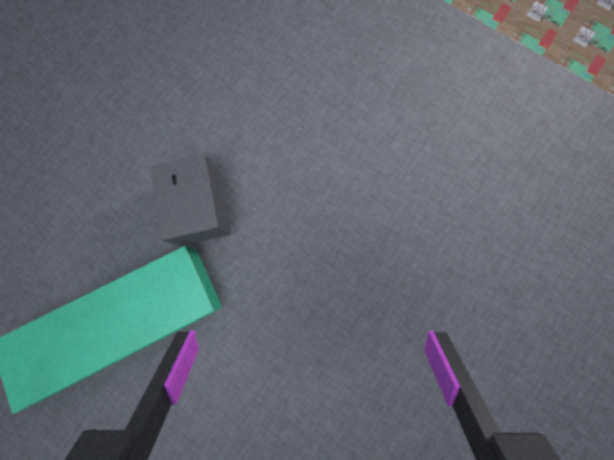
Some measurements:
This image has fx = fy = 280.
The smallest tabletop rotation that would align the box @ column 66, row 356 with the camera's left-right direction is 27 degrees.
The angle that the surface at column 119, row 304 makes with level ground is 0 degrees.
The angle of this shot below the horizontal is 80 degrees.
